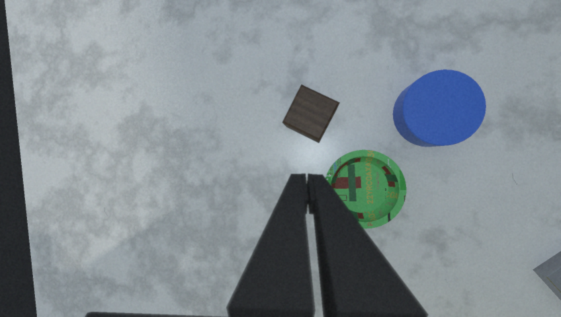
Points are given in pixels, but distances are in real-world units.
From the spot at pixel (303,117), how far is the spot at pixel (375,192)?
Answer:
8cm.
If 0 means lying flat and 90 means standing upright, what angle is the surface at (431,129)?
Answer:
0°.
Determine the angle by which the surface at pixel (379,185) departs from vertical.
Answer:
90°.
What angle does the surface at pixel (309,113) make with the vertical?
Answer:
90°.
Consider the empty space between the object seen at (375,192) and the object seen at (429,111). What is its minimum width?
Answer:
2cm.
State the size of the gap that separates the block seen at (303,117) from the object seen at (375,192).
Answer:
2cm.
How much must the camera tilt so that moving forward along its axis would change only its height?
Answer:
9°.
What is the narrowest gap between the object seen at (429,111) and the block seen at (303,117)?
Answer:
4cm.
